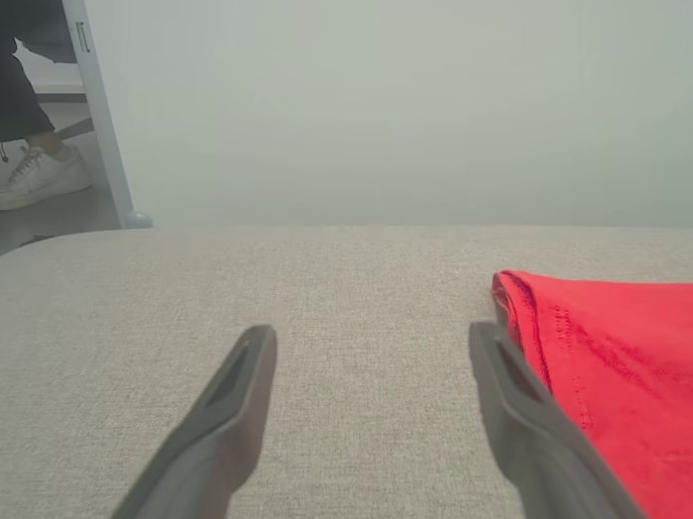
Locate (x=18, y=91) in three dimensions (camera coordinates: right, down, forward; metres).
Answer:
(-0.912, -0.467, 1.442)

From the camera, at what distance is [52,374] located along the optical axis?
274mm

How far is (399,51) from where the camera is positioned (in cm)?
66.3

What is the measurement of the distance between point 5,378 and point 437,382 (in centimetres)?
23.9

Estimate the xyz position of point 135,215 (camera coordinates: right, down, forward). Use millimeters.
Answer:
(-333, -68, 804)

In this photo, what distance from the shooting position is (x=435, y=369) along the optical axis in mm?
261

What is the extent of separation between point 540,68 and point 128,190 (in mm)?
629

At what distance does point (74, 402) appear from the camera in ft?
0.83

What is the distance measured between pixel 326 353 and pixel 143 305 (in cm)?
13.7

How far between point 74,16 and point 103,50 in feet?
0.16

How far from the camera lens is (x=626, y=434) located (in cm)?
21.1

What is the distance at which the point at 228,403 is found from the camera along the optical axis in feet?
0.27

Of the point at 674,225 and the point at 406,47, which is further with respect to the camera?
the point at 674,225

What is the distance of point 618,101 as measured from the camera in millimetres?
676

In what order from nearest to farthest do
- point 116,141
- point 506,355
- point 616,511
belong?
point 616,511, point 506,355, point 116,141

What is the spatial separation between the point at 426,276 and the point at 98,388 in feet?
0.72

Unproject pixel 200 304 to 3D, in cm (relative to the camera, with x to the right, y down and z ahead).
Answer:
(-9.5, 3.0, 32.7)

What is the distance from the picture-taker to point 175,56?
68.4cm

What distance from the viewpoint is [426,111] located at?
2.294ft

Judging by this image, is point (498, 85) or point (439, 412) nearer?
point (439, 412)

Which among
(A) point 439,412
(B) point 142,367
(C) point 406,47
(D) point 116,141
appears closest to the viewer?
(A) point 439,412

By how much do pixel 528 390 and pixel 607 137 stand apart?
2.426 ft
